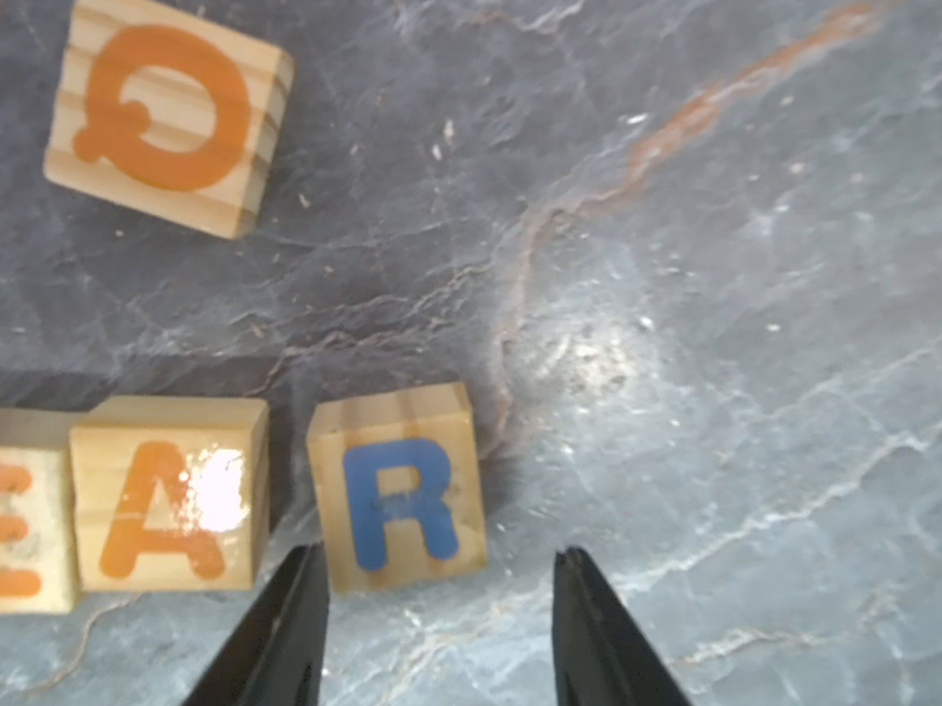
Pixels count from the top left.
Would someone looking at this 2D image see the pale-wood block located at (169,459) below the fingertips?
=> No.
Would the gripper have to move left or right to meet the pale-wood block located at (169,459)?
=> Left, that's it.
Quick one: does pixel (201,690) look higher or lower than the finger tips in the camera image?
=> Pixel (201,690) is lower in the camera image.
